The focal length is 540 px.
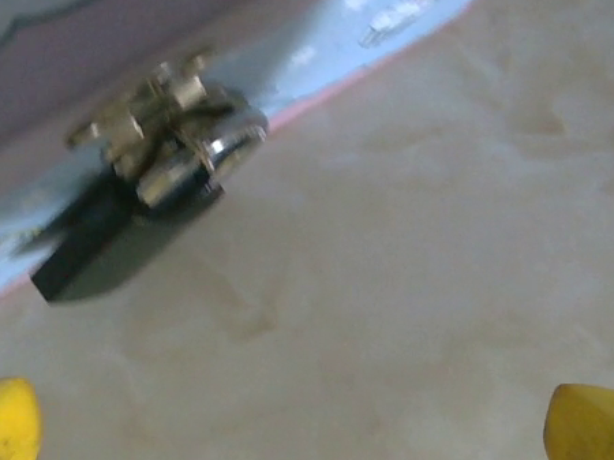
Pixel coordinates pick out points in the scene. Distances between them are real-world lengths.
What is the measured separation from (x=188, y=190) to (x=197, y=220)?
0.092 ft

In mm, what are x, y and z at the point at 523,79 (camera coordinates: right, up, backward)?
(54, 38, -135)

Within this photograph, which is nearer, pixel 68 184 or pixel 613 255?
pixel 68 184

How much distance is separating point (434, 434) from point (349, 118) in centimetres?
7.9

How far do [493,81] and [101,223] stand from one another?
0.100 meters

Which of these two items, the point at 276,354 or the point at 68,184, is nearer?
the point at 68,184

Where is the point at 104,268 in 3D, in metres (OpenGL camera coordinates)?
(-0.039, -0.007, -0.101)

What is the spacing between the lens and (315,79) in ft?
0.371

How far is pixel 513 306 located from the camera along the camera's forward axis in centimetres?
13.2

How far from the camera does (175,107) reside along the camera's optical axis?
0.249 ft

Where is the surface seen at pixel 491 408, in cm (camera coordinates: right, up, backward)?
(4.4, -4.3, -13.0)

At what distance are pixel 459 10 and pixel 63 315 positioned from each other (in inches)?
4.78

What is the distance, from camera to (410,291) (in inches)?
5.16

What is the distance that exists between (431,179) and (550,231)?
0.104 feet

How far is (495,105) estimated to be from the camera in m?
0.135

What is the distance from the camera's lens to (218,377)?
0.420 feet

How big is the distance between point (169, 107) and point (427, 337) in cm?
8.5

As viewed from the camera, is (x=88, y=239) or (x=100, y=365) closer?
(x=88, y=239)

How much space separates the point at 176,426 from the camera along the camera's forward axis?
0.127 meters

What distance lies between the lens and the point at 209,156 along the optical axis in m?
0.089

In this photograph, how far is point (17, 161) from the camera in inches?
2.40
